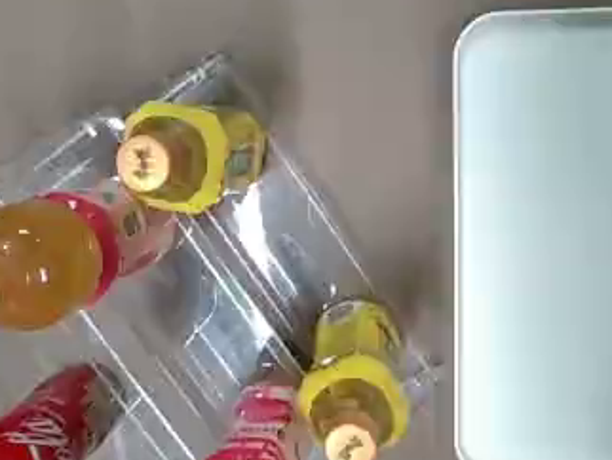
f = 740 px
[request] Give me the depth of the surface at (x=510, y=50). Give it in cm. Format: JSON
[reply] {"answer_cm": 56.7}
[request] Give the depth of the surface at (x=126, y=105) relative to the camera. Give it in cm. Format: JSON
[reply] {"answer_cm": 60.5}
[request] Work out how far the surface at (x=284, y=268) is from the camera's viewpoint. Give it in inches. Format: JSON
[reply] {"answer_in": 24.1}
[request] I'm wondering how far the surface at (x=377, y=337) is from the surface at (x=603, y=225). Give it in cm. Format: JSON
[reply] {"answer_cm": 21.1}
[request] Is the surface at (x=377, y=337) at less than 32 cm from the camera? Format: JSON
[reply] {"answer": false}
